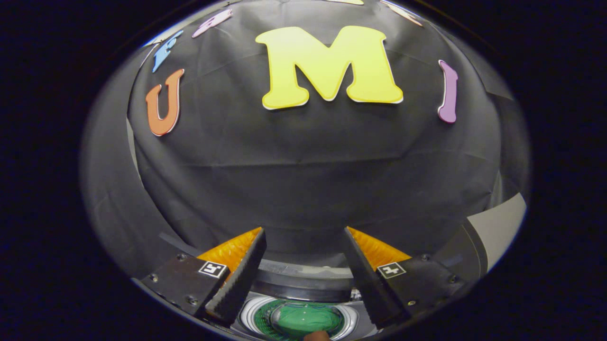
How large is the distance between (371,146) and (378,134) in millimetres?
43

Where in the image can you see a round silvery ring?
(250, 313)

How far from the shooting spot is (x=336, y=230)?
1.628ft

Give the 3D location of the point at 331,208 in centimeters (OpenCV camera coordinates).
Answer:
(7.4, 12.7, 46.4)

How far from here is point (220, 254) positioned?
8.2 cm

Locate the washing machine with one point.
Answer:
(303,283)

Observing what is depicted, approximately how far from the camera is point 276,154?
0.402 meters

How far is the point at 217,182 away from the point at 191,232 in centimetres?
58.8

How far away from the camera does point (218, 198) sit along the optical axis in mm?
498

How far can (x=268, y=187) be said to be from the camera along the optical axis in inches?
17.68

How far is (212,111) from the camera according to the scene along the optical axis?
347 mm

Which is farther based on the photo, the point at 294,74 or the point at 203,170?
the point at 203,170

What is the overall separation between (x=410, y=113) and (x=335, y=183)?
1.061 ft

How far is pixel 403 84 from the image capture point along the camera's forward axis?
27.6cm

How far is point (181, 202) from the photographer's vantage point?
1.814 ft

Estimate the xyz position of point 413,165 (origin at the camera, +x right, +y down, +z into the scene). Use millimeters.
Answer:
(331, -26, 393)

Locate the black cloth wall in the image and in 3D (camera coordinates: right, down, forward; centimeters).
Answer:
[303, 166], at (-1.1, -2.1, 41.1)

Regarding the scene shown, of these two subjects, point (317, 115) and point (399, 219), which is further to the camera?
point (399, 219)

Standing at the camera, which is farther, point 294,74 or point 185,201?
point 185,201

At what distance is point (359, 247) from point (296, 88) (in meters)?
0.369

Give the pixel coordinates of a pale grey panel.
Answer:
[498, 225]
